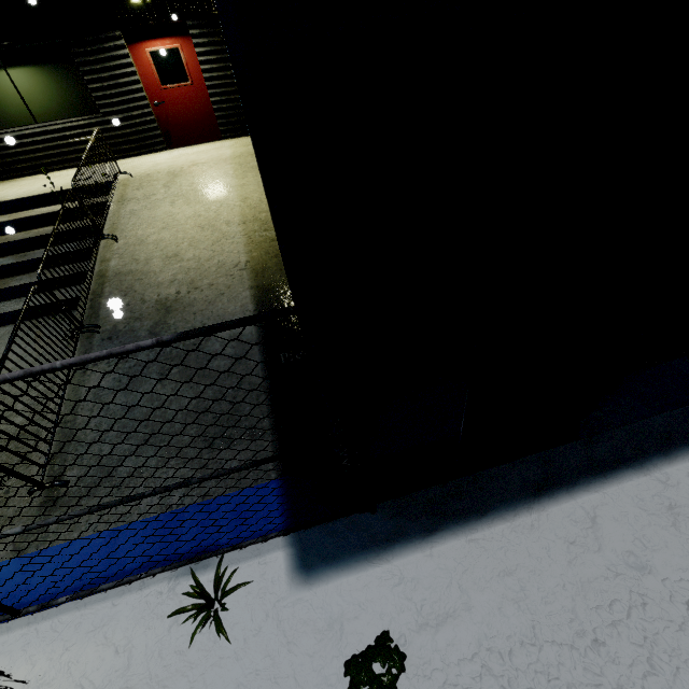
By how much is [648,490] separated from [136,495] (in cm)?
374

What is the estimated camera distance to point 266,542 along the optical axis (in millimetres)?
2760

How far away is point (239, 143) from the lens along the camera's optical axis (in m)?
8.88

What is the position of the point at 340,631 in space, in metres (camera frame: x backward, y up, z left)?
(-2.31, -1.93, 0.03)

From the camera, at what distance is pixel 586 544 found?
8.27 ft

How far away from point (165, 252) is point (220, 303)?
5.59 ft

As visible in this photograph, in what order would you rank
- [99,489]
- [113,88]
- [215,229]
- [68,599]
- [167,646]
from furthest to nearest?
[113,88]
[215,229]
[99,489]
[68,599]
[167,646]

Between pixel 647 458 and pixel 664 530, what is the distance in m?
0.62

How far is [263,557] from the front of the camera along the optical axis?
272cm

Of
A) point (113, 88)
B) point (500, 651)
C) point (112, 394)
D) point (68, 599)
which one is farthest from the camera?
point (113, 88)

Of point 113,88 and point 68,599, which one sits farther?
point 113,88

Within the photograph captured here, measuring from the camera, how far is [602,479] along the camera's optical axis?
9.37 ft

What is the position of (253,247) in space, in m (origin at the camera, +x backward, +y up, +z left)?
(-5.56, 1.57, 1.47)

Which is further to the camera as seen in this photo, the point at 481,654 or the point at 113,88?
the point at 113,88

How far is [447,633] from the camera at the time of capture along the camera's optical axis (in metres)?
2.24

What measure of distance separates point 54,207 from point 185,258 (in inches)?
165

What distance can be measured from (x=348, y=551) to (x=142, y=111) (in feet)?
36.2

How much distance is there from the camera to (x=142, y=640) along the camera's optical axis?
2.40 meters

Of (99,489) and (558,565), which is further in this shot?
(99,489)

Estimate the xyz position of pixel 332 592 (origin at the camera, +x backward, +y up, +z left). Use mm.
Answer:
(-2486, -1791, 89)

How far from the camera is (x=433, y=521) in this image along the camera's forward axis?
2.76 meters

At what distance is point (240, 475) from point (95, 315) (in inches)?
133

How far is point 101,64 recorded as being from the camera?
8125mm
